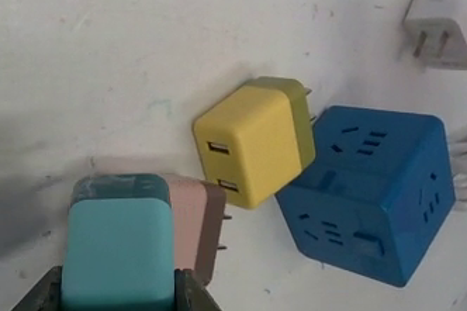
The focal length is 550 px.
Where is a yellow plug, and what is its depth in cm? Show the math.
Location: (253, 138)
Edges: (228, 96), (290, 181)
Size in pixels = √((290 - 228)² + (181 - 96)²) = 105 px
True size ≈ 4.4 cm
Depth = focal length × true size / size in pixels = 550 × 4.4 / 105 = 23.0 cm
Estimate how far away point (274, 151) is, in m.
0.22
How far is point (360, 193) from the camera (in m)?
0.24
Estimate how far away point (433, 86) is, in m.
0.37
